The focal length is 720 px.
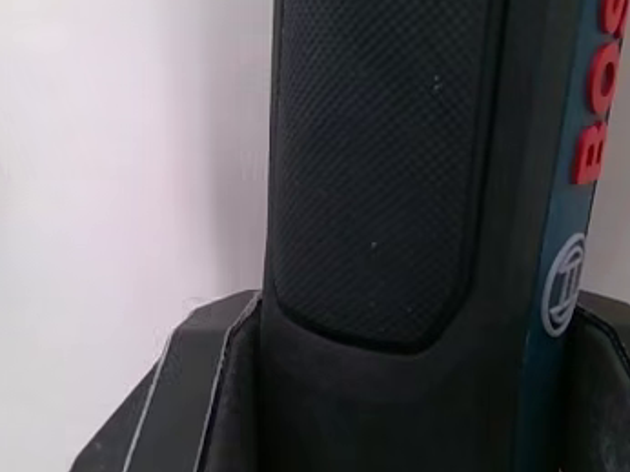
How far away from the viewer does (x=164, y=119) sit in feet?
0.40

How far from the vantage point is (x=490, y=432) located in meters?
0.07

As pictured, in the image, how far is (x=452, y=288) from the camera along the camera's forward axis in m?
0.07

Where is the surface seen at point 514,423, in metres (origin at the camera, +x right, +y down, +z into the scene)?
(0.021, 0.020, 0.074)

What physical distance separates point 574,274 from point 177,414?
0.04 meters

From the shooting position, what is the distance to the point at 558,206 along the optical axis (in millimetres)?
69

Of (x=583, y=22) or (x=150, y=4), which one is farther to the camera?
(x=150, y=4)

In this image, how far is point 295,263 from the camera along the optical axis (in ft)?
0.25

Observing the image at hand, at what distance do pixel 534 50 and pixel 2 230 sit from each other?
11.8cm

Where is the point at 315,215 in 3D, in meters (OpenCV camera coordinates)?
(0.000, -0.002, 0.073)

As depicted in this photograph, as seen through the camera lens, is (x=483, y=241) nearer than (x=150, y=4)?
Yes

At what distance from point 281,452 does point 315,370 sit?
0.042 ft

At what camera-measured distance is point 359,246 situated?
71mm

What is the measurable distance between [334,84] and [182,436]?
0.04m

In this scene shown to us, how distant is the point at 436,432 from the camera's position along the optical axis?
0.07 metres

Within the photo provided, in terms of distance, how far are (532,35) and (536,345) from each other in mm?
30

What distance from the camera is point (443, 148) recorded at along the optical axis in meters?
0.07

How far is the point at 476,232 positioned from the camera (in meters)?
0.07

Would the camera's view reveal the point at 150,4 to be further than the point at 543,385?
Yes

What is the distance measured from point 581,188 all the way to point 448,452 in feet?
0.10

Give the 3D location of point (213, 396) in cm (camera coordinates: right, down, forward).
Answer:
(-1.0, 1.6, 7.0)
